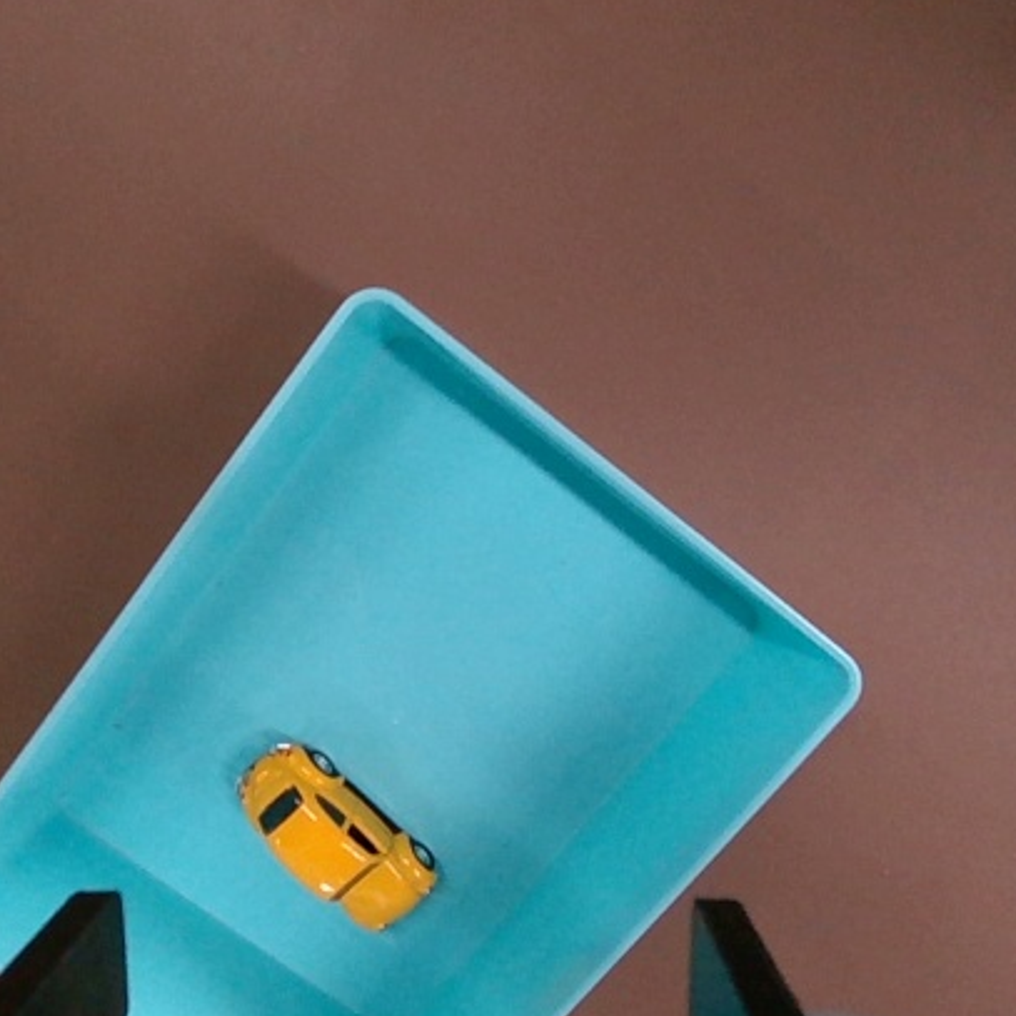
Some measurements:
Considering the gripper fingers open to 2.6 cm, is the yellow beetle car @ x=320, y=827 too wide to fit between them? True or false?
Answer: True
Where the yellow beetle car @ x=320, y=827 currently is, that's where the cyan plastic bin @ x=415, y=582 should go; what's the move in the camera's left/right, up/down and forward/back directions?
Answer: Left by 4 cm / down by 12 cm / back by 1 cm
